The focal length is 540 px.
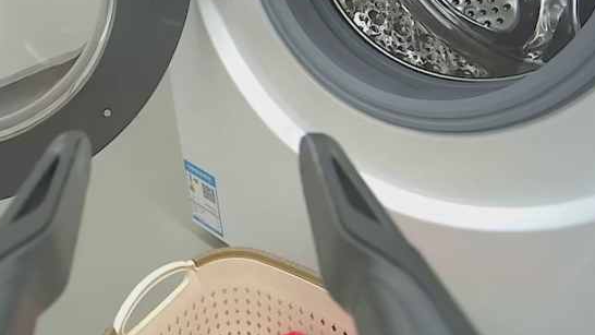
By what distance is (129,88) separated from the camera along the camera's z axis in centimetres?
54.0

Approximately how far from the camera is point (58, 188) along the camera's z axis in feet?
0.294

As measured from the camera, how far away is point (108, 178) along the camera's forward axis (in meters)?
1.013

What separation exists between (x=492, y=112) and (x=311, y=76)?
0.531 feet

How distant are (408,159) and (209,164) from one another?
0.948 ft

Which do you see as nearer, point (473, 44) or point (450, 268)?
point (450, 268)

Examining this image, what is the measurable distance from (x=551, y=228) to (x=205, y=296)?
34.4cm

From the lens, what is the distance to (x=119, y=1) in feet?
1.584

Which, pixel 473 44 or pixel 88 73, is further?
pixel 473 44

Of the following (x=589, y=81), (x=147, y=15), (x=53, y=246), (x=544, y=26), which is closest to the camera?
(x=53, y=246)

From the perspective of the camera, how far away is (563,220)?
0.445 meters

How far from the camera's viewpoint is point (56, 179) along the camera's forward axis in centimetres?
9.1

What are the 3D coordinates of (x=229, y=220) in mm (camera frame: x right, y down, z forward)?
(-97, 75, 753)

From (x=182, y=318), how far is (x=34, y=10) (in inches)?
14.06

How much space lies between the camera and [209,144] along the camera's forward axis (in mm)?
689

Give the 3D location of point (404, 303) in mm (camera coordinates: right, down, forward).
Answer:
(14, 19, 80)

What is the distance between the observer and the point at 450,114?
0.475m

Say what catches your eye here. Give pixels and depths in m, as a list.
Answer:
- basket (230, 309): 0.622 m
- washing machine (566, 253): 0.452 m
